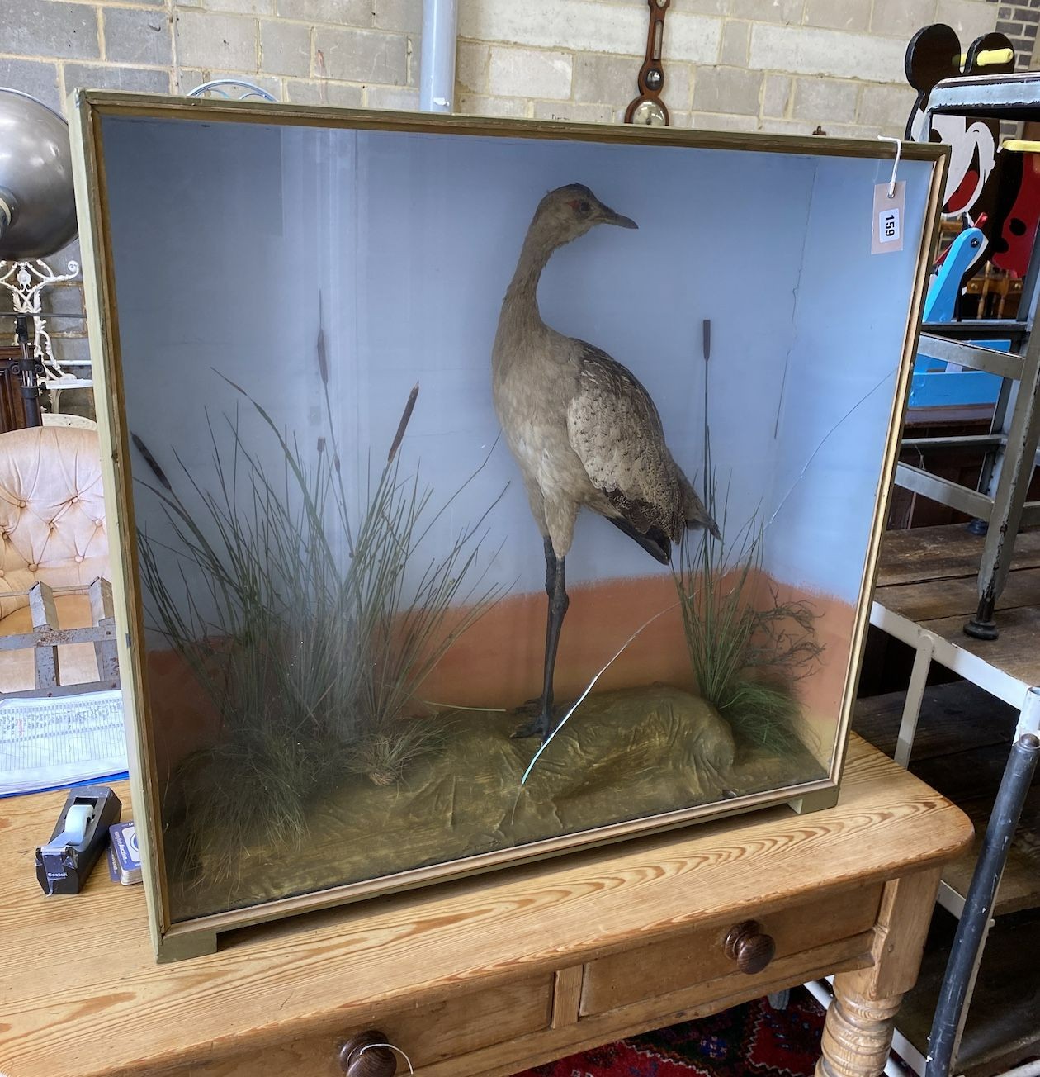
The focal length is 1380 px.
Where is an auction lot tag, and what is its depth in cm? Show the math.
Location: (888, 219)
Edge pixels: (884, 253), (900, 180)
Apparent size = √((900 − 884)² + (253 − 180)²) = 75 px
Real size ≈ 9.0 cm
Depth = focal length × real size / apparent size = 1380 × 9.0 / 75 = 165.6 cm
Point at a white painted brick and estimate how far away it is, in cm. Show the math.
Location: (827, 53)
Edge pixels: (752, 45), (902, 61)
Apparent size = √((902 − 752)² + (61 − 45)²) = 151 px
Real size ≈ 48.1 cm
Depth = focal length × real size / apparent size = 1380 × 48.1 / 151 = 439.6 cm
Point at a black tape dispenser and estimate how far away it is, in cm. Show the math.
Location: (77, 839)
Edge pixels: (49, 893), (106, 785)
Apparent size = √((106 − 49)² + (893 − 785)²) = 122 px
Real size ≈ 15.2 cm
Depth = focal length × real size / apparent size = 1380 × 15.2 / 122 = 171.9 cm
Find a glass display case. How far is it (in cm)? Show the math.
Location: (481, 479)
Edge pixels: (126, 699), (940, 188)
Apparent size = √((940 − 126)² + (699 − 188)²) = 961 px
Real size ≈ 111.8 cm
Depth = focal length × real size / apparent size = 1380 × 111.8 / 961 = 160.5 cm
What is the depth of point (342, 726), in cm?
163.2
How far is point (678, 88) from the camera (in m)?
4.232
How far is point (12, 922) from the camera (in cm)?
163.9
